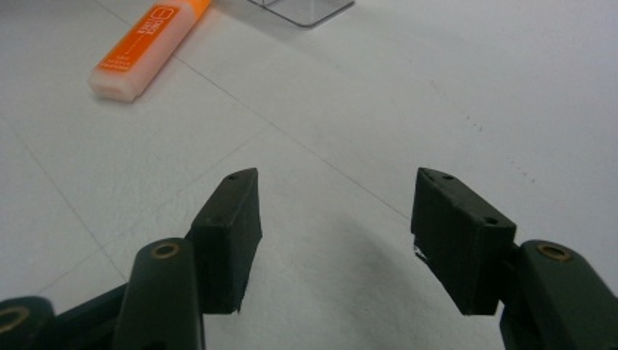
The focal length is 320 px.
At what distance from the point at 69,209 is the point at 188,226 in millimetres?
54

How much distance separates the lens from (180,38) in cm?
19.8

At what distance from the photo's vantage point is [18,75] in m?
0.188

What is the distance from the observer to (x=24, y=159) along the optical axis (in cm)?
15.1

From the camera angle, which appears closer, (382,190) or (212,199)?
(212,199)

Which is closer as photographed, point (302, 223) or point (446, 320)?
point (446, 320)

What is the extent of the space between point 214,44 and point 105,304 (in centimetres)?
18.3

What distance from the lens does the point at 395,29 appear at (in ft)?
0.714

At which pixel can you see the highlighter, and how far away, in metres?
(149, 44), 0.178 metres

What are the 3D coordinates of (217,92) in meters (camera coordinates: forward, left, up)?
(0.178, 0.051, 0.046)

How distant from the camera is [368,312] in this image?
0.368ft

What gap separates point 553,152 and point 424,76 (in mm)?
78

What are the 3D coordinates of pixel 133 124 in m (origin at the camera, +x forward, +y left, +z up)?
(0.164, 0.091, 0.026)

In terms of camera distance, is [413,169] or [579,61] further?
[579,61]

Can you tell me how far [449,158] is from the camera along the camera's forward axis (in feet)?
0.502

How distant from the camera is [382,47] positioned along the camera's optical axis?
8.08 inches

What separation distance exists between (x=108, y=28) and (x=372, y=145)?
7.87 inches

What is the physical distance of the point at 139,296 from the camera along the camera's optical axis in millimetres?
54
